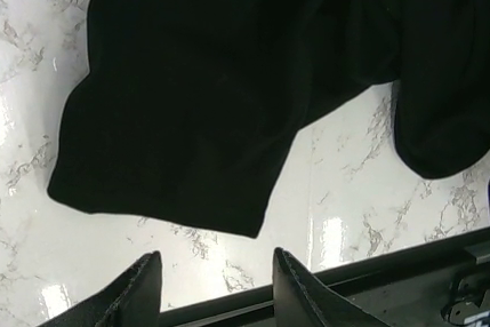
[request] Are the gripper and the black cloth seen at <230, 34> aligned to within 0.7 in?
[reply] Yes
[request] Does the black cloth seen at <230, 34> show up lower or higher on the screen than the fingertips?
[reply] Higher
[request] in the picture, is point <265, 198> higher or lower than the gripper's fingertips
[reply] Higher
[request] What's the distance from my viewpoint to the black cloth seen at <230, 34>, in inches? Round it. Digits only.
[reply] 10
